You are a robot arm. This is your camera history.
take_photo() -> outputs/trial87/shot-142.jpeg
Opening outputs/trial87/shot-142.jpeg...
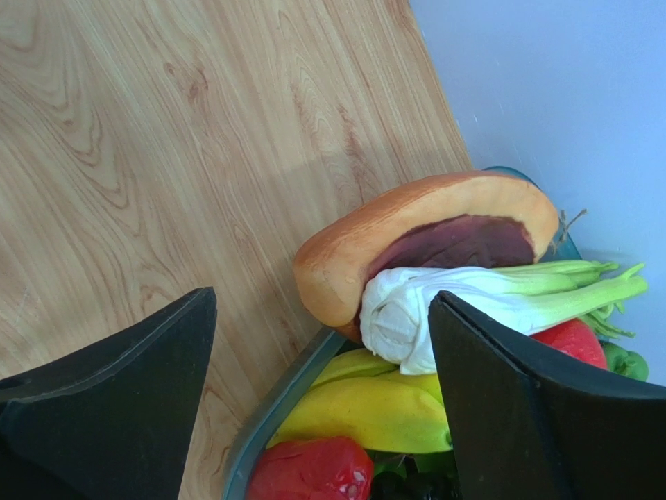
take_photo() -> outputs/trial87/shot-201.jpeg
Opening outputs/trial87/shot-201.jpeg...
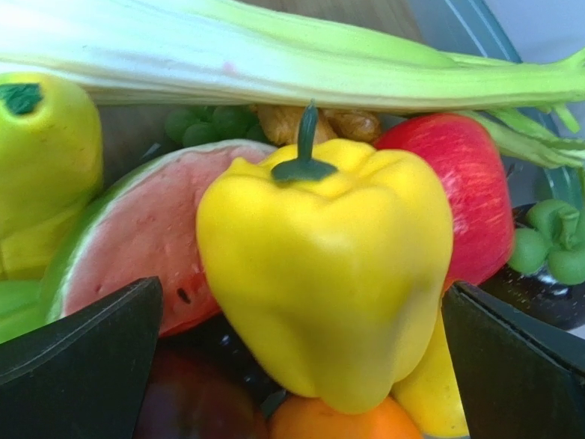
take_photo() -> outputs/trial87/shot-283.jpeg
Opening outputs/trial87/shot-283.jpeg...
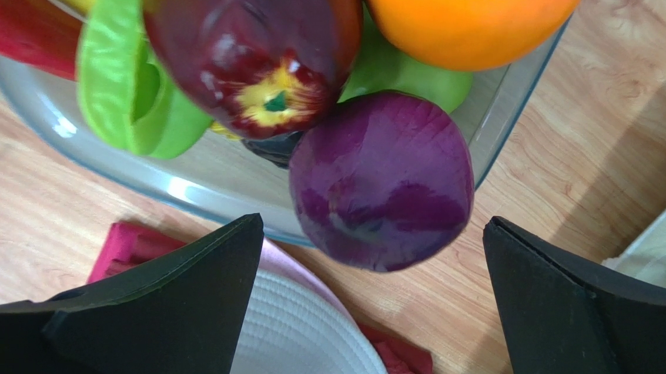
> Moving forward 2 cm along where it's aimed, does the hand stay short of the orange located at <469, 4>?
yes
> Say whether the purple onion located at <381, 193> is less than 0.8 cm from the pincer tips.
no
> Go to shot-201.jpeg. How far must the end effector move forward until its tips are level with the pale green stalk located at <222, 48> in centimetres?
6.7
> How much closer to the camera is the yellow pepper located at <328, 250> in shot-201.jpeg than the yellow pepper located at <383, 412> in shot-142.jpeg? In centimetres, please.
6.7
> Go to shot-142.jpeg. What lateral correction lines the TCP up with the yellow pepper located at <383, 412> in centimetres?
right: 2.7
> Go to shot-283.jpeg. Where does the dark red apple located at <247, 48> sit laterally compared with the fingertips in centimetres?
left: 3.4
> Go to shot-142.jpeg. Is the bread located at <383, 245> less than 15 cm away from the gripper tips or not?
yes
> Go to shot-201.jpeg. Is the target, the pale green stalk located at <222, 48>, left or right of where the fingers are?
left
